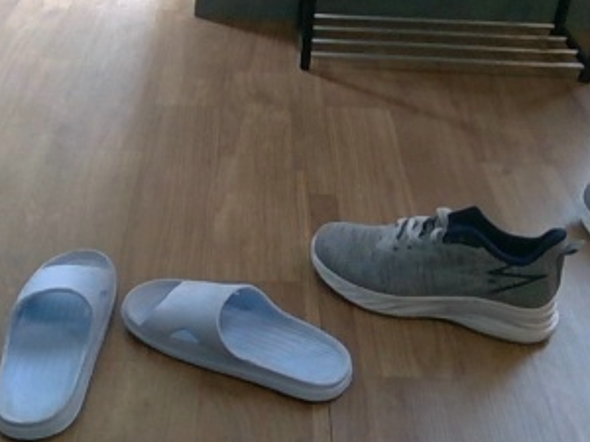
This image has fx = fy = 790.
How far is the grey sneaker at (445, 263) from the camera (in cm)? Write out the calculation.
Actual span: about 25.4 cm
Opposite edges: (315, 235), (557, 288)
Apparent span = sqrt((557 - 315)^2 + (288 - 235)^2) = 248 px
Depth = focal length * actual span / apparent span = 790 * 25.4 / 248 = 80.9 cm
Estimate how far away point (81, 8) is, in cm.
159.6
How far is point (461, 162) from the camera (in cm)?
107.8
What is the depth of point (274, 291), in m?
0.843
